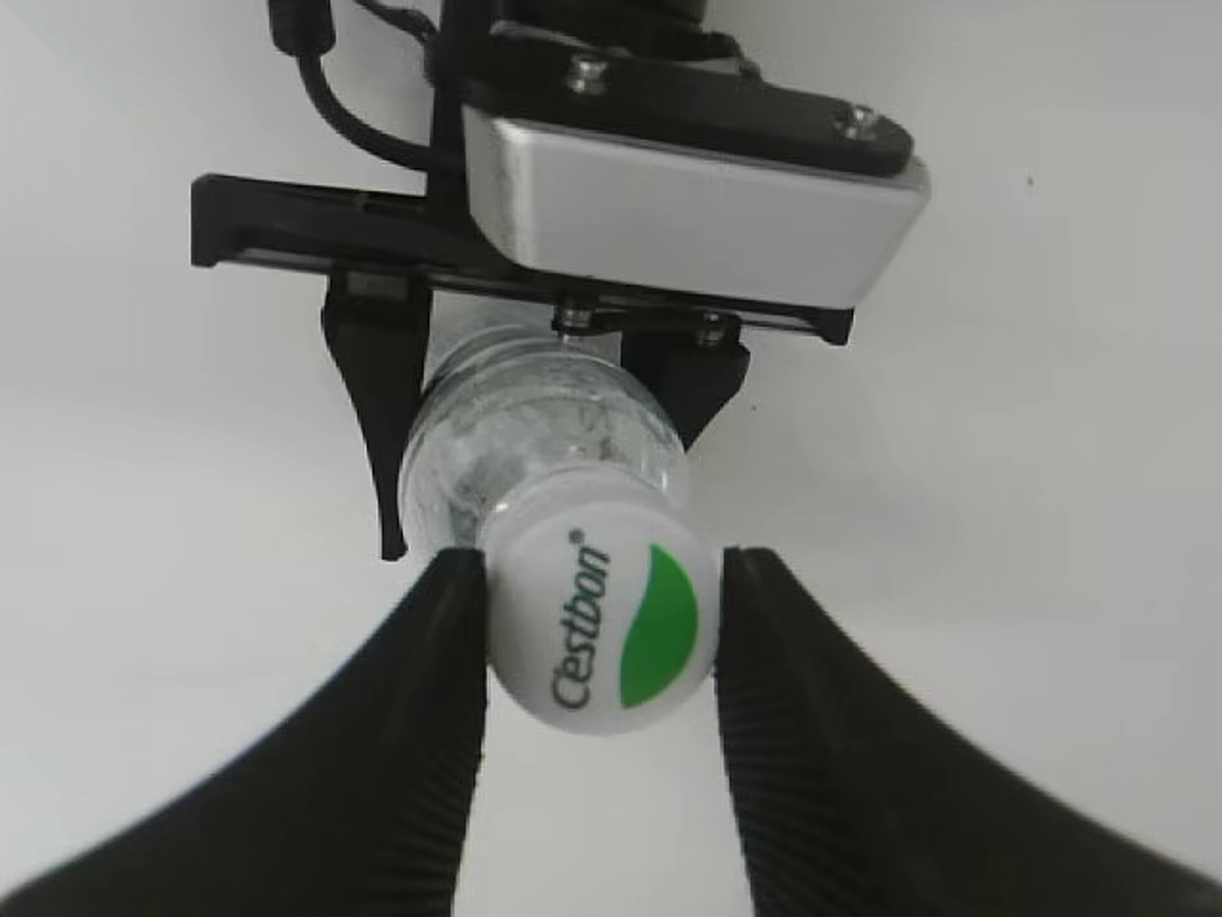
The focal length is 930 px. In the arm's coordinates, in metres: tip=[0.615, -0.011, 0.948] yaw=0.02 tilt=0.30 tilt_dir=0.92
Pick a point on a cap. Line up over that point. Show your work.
Cap: pixel (606, 616)
Going straight down, the gripper lands at: (607, 619)
Gap right in the picture ≈ -0.004 m
Gap up in the picture ≈ 0.007 m
Picture right, in the arm's axes = (cos(yaw), sin(yaw)) = (cos(0.02), sin(0.02)) = (1.000, 0.020)
Picture up, in the arm's axes = (-sin(yaw), cos(yaw)) = (-0.020, 1.000)
Move = gap right × picture right + gap up × picture up = -0.004 × (1.000, 0.020) + 0.007 × (-0.020, 1.000) = (-0.004, 0.007) m
New position = tip + move = (0.615, -0.011) + (-0.004, 0.007) = (0.611, -0.004) m
Length of the move = √((-0.004)² + 0.007²) = 0.008 m
Lined up before moving (within 0.02 m)? 0.008 < 0.02, so yes
